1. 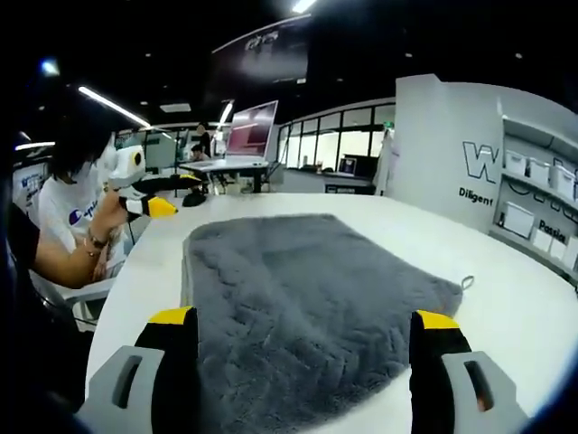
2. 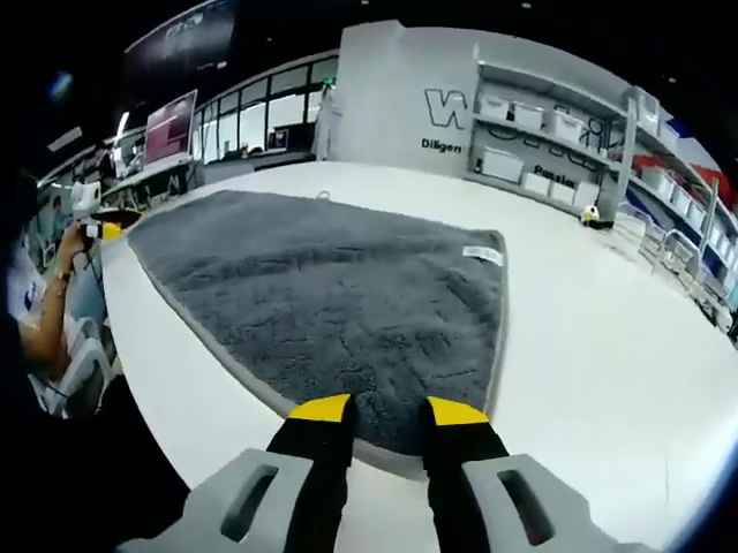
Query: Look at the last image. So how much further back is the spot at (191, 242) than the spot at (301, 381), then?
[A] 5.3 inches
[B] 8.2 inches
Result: [A]
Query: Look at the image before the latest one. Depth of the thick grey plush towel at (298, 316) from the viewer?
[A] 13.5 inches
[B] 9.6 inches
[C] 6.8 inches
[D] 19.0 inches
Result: [C]
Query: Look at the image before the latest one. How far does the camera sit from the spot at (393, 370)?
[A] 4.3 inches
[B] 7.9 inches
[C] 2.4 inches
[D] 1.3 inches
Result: [A]
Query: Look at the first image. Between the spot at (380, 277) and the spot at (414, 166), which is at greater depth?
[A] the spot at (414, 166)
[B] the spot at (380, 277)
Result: [A]
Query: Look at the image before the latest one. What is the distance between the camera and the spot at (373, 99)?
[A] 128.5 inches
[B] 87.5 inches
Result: [A]
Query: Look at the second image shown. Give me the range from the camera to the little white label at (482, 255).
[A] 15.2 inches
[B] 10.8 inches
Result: [B]
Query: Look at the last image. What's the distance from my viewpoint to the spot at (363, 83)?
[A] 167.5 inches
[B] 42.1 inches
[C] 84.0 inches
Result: [C]
